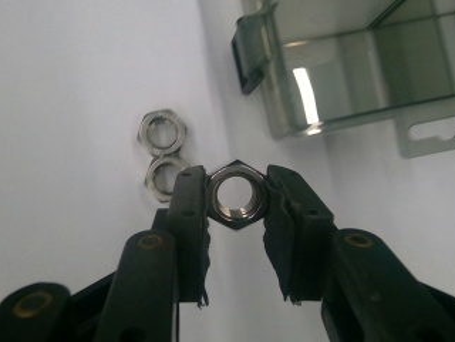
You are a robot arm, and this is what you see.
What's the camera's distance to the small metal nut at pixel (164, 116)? 15 centimetres
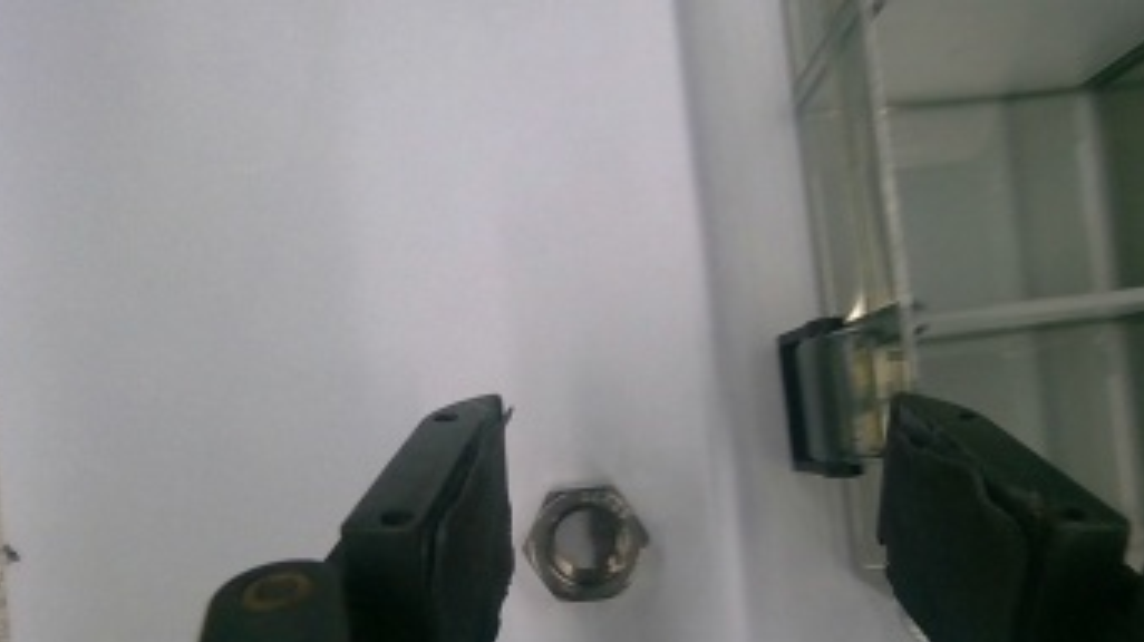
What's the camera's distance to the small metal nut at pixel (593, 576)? 13 centimetres
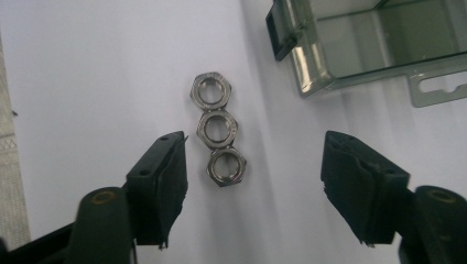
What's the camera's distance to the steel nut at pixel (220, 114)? 14 centimetres
